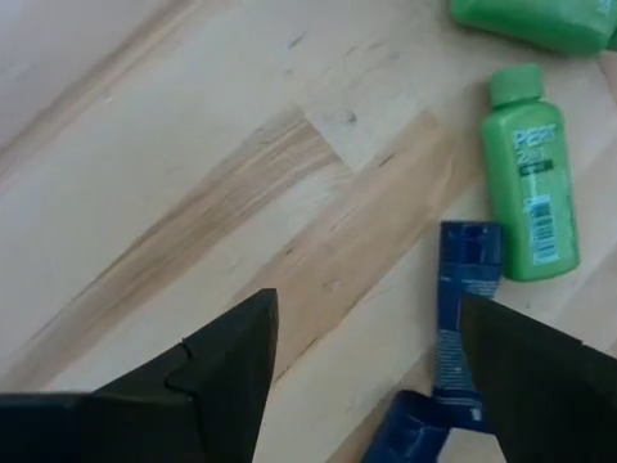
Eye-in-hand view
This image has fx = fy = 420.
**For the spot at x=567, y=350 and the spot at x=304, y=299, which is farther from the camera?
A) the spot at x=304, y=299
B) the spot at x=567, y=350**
A)

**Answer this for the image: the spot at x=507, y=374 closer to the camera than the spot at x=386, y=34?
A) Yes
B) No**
A)

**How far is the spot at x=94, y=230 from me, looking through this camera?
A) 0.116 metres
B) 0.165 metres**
B)

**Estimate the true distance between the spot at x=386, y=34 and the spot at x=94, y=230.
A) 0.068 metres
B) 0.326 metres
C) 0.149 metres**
C)

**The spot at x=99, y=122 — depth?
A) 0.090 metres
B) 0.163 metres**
B)

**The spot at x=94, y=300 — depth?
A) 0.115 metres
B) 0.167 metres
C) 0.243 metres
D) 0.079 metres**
B)

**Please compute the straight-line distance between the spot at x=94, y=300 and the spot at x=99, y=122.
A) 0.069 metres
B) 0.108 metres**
A)

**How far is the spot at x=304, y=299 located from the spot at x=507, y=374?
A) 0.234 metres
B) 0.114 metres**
B)

